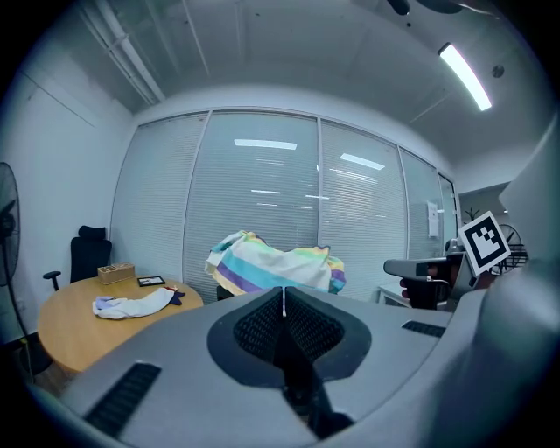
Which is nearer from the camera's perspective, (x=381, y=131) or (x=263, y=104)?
(x=263, y=104)

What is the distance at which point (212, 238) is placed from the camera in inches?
37.12

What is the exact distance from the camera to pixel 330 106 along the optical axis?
3.726 ft

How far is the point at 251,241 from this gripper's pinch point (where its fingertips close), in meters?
0.27

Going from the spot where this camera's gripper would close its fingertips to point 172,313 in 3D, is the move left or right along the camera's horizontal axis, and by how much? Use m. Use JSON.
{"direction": "left", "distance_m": 0.557}

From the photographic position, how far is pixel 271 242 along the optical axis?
0.98 meters

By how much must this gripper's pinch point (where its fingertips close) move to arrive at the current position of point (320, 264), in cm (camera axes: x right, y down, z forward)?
(6.8, 2.5, 12.6)

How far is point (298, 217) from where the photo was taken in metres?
1.01

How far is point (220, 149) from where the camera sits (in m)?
1.00

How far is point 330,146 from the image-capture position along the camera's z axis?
109.3cm

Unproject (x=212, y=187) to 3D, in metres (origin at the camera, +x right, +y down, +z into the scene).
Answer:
(-0.542, -0.284, 0.968)

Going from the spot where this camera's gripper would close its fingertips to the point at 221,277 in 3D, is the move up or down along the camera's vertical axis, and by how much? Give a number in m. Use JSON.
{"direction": "down", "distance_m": 0.076}

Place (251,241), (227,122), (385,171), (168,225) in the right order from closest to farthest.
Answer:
(251,241)
(168,225)
(227,122)
(385,171)

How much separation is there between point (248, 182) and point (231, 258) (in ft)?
2.66

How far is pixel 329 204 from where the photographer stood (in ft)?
3.43

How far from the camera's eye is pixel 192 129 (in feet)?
3.22

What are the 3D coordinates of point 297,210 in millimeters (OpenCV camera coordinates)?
(131, -99, 1018)

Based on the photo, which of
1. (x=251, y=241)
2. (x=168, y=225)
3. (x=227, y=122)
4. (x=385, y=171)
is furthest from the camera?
(x=385, y=171)

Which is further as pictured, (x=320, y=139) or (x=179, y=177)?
(x=320, y=139)

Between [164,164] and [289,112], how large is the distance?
1.29 meters

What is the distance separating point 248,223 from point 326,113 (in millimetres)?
1390

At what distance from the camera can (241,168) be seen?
1002 millimetres

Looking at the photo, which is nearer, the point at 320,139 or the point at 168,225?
the point at 168,225

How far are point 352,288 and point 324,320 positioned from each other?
4.071 feet

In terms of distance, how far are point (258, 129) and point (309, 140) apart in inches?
18.67

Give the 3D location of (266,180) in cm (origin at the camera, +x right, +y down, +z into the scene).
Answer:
(-10.9, -33.7, 101.4)

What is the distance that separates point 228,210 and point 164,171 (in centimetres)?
76.1
